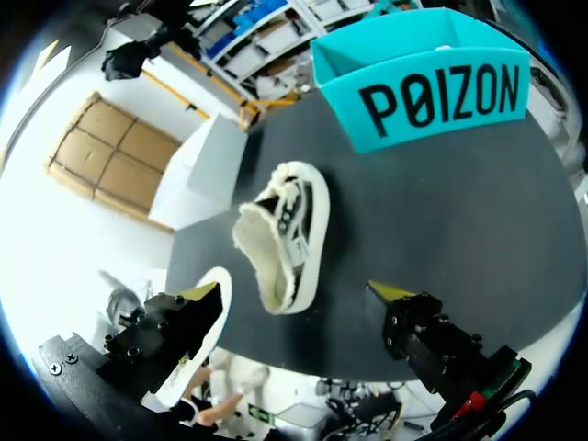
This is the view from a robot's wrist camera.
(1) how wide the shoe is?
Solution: about 5.5 inches
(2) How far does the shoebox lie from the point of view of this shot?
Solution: about 7.0 inches
